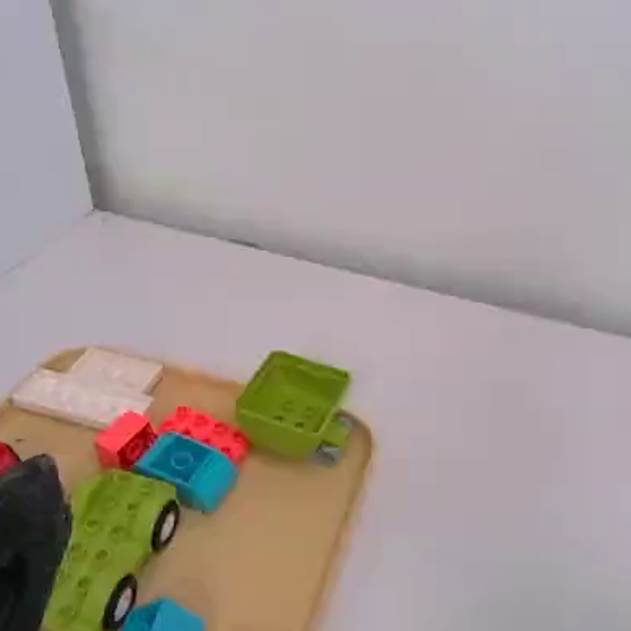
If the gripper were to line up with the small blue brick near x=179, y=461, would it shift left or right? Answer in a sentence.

Aligning the TCP with the small blue brick near x=179, y=461 requires a shift to the left.

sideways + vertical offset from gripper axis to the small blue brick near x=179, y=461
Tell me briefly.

It's 125 mm left and 227 mm down.

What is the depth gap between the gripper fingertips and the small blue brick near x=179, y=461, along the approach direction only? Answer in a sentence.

Only counting the approach direction, the small blue brick near x=179, y=461 is forward of the fingertip plane by 241 mm.

